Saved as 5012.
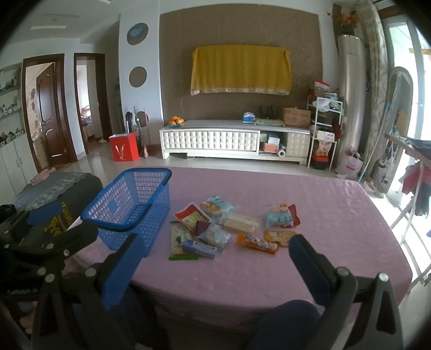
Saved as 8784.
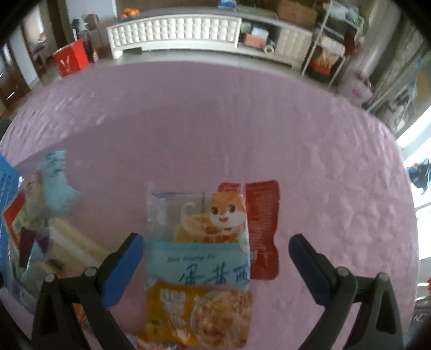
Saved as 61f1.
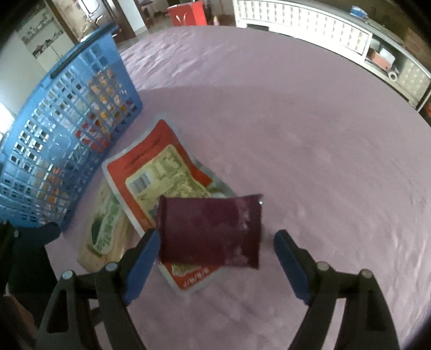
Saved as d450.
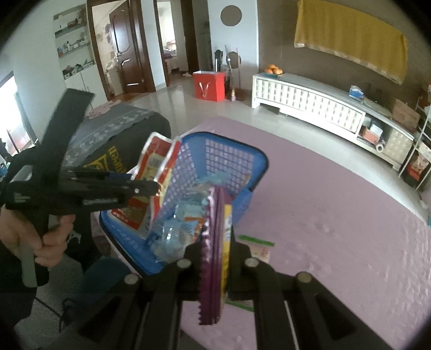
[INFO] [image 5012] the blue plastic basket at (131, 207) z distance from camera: 48.4 cm
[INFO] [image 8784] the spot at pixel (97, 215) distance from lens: 15.5 cm
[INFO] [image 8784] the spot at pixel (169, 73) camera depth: 27.0 cm
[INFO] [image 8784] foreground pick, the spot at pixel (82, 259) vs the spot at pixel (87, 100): the spot at pixel (82, 259)
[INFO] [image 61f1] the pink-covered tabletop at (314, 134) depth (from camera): 13.7 cm
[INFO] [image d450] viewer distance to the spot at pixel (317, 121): 130.2 cm
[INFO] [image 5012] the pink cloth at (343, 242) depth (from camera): 35.5 cm
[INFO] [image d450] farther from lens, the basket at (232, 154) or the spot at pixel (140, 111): the spot at pixel (140, 111)
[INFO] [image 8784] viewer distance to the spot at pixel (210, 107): 23.2 cm
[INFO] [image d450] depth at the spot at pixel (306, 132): 131.9 cm
